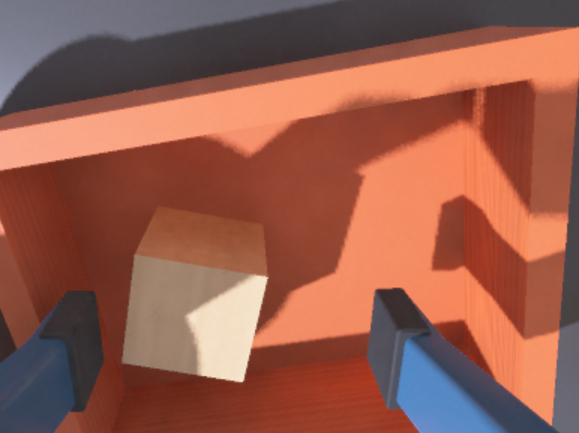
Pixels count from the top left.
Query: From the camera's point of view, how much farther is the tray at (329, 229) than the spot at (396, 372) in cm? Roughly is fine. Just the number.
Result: 3
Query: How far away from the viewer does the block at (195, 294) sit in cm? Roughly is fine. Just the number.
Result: 11
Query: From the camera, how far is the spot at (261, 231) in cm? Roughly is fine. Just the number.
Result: 13
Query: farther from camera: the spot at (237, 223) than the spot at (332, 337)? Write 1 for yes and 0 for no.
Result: 0
